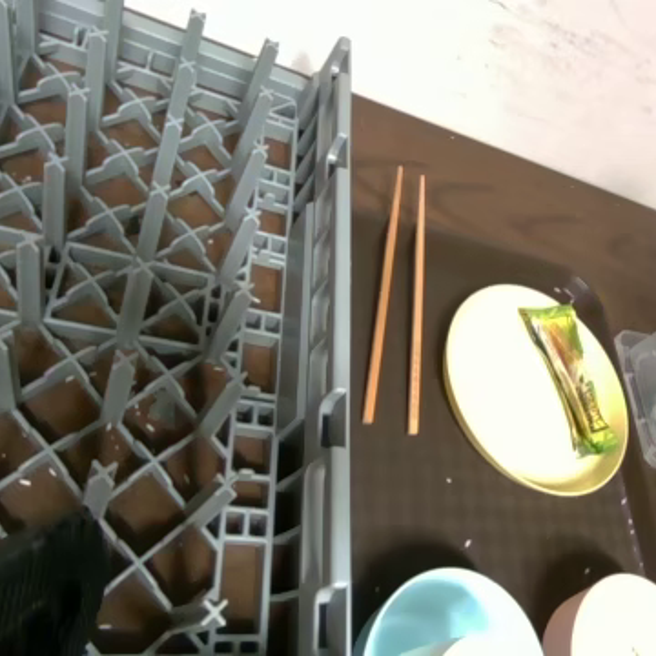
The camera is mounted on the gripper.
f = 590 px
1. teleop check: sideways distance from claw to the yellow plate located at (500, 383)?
Probably 10.2 centimeters to the right.
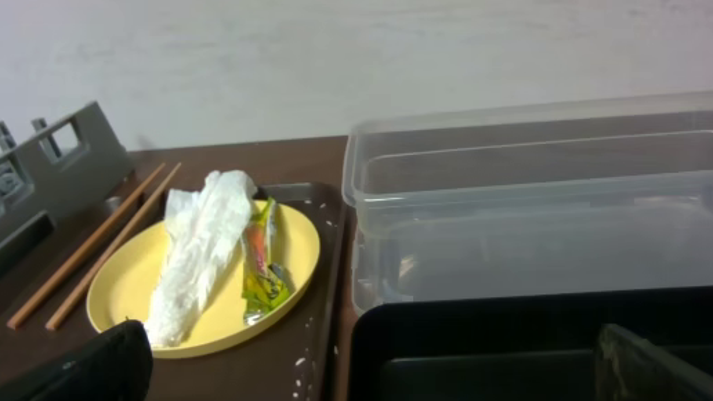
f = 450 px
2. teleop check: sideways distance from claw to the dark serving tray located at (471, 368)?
Probably 6.6 centimeters to the right.
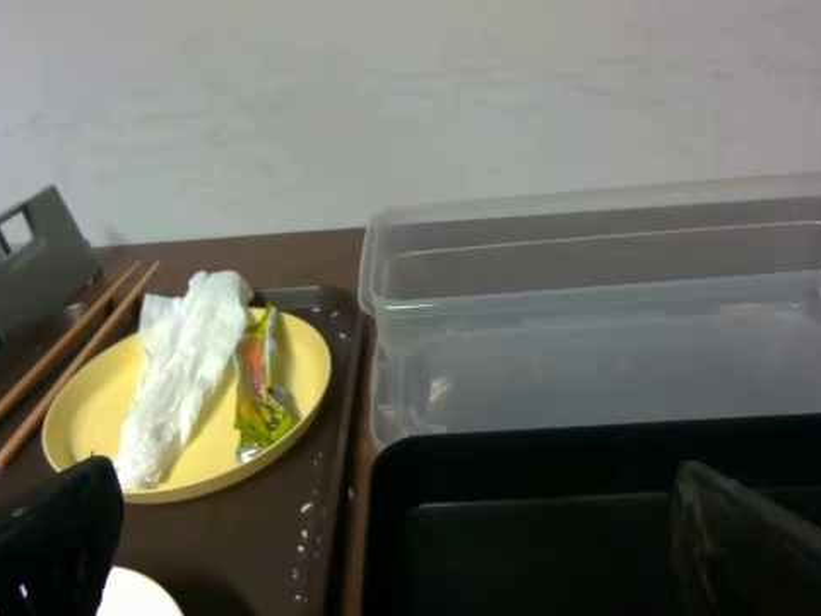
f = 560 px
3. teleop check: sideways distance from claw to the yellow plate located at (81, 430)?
Probably 20.0 centimeters to the left.
